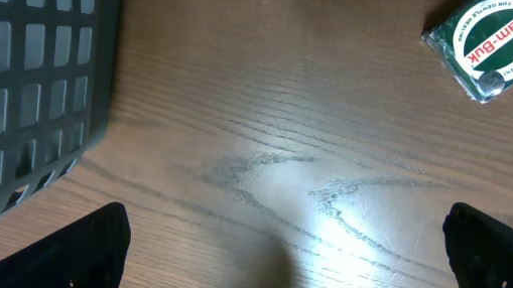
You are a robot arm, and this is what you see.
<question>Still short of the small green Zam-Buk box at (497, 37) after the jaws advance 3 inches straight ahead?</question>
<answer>yes</answer>
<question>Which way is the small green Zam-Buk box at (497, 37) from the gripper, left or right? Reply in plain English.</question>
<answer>Relative to the end effector, the small green Zam-Buk box at (497, 37) falls on the right.</answer>
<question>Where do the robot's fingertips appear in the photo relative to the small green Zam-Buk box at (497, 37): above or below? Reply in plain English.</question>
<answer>The robot's fingertips appear below the small green Zam-Buk box at (497, 37) in the photo.</answer>
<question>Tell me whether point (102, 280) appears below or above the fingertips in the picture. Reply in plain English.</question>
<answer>In the picture, point (102, 280) is below the fingertips.</answer>
